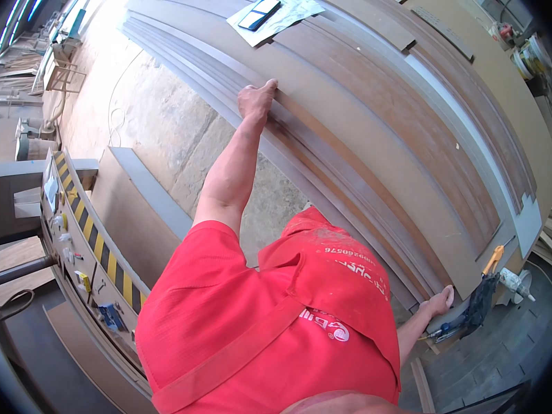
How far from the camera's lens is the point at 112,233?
166.8cm

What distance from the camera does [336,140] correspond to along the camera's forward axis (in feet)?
1.594

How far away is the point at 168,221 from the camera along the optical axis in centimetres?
143.9

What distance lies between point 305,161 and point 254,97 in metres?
0.219

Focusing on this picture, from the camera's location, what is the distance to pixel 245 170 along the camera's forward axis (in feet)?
1.407

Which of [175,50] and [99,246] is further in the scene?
[99,246]

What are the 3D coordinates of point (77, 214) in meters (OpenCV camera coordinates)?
(-1.210, 0.055, 0.874)

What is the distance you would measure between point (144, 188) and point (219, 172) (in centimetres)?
148.5

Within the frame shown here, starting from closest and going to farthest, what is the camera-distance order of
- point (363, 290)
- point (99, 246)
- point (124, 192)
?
point (363, 290), point (99, 246), point (124, 192)

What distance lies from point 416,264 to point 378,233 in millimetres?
172

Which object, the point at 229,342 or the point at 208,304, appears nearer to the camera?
the point at 229,342

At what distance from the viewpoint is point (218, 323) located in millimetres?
176

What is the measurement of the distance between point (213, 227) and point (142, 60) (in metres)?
2.850

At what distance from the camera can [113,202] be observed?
1563mm

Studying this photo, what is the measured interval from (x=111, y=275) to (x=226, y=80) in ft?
3.480

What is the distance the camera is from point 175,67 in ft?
2.116

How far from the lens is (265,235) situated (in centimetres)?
155.5

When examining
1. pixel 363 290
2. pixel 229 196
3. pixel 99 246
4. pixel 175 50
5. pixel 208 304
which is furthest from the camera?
pixel 99 246

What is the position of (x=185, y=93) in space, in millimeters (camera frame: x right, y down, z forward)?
(-831, -1050, 1625)

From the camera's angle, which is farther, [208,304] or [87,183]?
[87,183]

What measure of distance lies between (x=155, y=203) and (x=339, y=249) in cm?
153.0

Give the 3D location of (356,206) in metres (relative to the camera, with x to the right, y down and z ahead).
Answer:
(0.216, -0.002, 0.541)

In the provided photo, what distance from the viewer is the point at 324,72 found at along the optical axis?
504 mm
